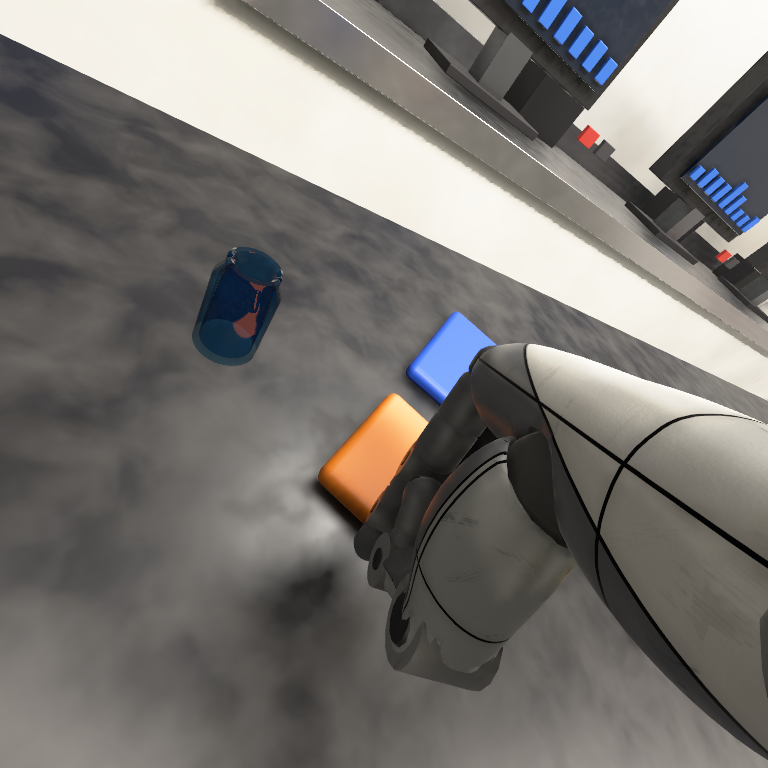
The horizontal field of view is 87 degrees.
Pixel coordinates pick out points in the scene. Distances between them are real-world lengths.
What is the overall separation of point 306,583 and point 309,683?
3.6 centimetres

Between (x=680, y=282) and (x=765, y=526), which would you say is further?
(x=680, y=282)

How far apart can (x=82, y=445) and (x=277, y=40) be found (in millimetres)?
793

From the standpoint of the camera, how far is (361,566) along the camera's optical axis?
197 mm

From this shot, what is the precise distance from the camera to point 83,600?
13.6cm

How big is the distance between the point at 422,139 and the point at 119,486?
90.0cm

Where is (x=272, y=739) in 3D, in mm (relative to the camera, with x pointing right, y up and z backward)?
(-39, -125, -141)

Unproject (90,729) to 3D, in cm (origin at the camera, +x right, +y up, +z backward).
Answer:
(-8.8, -10.4, -12.0)

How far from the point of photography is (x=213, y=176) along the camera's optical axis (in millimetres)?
334

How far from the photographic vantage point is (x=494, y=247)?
1103mm

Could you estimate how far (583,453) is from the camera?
0.229 ft

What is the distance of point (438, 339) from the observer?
0.34m

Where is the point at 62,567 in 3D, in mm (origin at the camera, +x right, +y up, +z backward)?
(-111, -64, -138)

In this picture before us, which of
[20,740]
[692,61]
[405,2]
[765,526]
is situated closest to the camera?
[765,526]

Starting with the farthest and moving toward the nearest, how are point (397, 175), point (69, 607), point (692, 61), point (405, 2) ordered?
point (692, 61) > point (405, 2) > point (397, 175) > point (69, 607)

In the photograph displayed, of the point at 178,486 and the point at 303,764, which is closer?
the point at 303,764

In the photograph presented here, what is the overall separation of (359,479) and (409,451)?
0.196 feet

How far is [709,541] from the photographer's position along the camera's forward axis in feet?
0.16

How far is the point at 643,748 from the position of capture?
0.22 metres

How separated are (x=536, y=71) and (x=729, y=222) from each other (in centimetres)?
87.5

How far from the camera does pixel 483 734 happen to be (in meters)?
0.18

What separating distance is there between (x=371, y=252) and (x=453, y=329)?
118mm

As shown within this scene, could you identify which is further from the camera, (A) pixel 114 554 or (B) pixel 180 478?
(B) pixel 180 478
